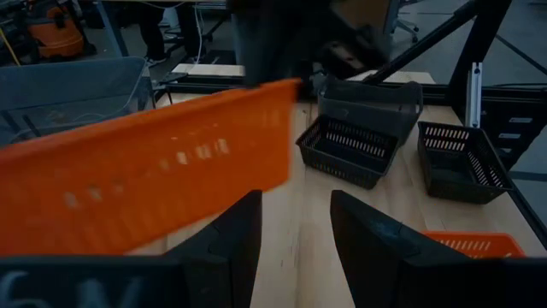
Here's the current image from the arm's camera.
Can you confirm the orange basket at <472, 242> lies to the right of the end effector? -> yes
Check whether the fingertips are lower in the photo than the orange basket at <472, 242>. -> No.
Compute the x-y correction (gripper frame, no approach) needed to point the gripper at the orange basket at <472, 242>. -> Right by 23.4 cm, then down by 16.1 cm.
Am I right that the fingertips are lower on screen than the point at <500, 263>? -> No.
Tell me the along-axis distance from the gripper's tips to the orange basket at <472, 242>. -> 18.8 cm.
